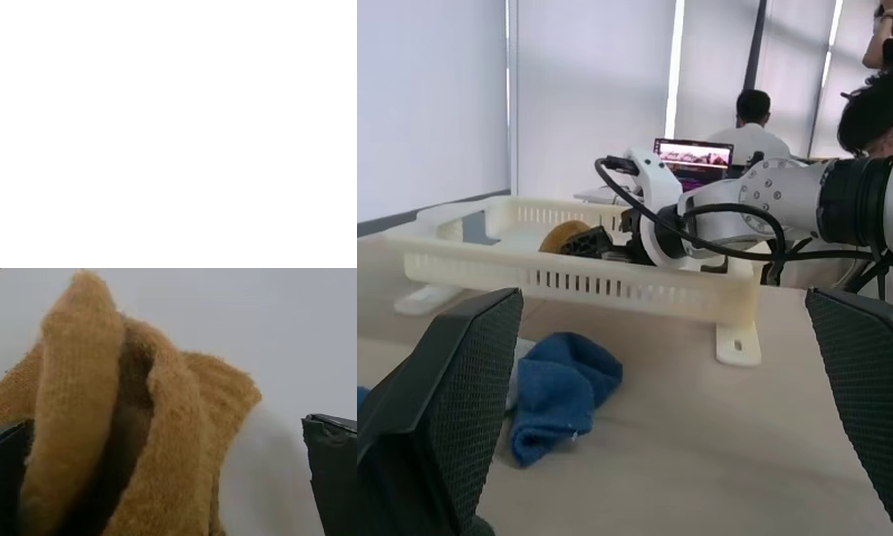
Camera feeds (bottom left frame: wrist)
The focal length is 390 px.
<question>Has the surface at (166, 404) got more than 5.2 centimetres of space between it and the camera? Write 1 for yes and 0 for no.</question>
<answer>1</answer>
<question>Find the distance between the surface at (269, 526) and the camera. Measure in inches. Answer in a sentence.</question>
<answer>The distance between the lens and the surface at (269, 526) is 3.9 inches.</answer>
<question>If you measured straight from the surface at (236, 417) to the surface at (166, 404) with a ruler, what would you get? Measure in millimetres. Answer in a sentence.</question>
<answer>The 3D distance between the surface at (236, 417) and the surface at (166, 404) comes to 37 millimetres.</answer>
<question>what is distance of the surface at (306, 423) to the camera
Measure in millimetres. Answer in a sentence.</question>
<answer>The depth of the surface at (306, 423) is 105 millimetres.</answer>
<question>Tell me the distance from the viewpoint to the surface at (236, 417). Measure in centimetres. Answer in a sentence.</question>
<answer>Seen from the camera, the surface at (236, 417) lies at a depth of 10.7 centimetres.</answer>
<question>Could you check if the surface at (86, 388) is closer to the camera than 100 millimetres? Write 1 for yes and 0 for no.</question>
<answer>1</answer>
